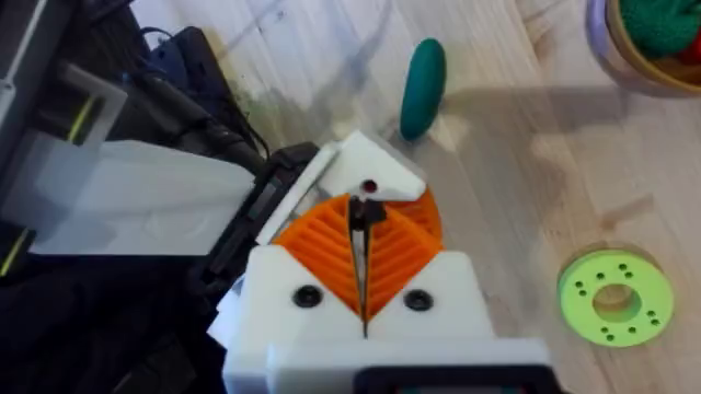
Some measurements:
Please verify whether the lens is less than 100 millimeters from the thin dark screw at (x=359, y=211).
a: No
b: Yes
a: No
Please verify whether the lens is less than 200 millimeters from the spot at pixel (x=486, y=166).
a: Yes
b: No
b: No
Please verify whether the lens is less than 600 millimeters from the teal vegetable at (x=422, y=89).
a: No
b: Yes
b: Yes
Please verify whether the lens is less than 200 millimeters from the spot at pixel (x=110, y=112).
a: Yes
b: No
a: Yes
